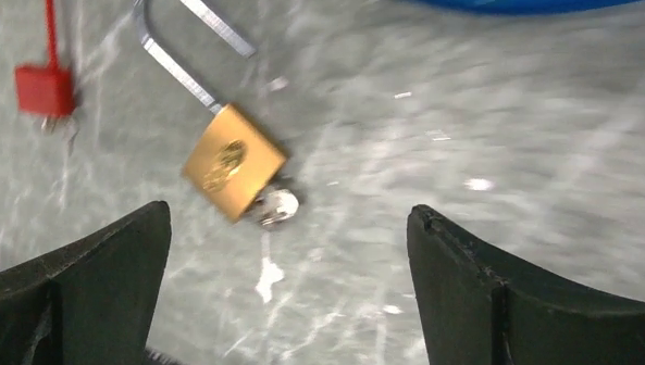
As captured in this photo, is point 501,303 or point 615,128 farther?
point 615,128

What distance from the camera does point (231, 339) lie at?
1.161 feet

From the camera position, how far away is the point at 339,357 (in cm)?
31.1

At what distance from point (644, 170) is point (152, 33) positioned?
255 millimetres

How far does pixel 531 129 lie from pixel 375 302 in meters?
0.133

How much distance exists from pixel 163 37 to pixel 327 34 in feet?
0.345

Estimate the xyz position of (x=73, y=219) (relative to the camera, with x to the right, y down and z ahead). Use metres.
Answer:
(-0.205, 0.031, 0.382)

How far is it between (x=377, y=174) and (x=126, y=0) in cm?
17.8

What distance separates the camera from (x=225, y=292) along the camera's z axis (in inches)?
13.17

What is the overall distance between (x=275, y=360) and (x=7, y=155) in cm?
28.1

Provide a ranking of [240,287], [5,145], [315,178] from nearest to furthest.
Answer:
[315,178] → [240,287] → [5,145]

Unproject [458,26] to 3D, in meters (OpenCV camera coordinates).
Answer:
(0.058, -0.066, 0.198)

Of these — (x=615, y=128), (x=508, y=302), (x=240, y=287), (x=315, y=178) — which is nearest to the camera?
(x=508, y=302)

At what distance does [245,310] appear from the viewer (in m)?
0.333

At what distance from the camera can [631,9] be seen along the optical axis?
0.171m

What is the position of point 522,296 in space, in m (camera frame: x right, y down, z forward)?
(0.031, 0.017, 0.074)

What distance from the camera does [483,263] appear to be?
0.310 ft

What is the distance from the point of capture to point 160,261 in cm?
13.8

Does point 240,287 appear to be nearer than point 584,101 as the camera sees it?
No

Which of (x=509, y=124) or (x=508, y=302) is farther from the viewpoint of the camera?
(x=509, y=124)

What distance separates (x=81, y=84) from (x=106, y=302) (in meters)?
0.261

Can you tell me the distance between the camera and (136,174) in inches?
12.81

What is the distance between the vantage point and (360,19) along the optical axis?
214 millimetres
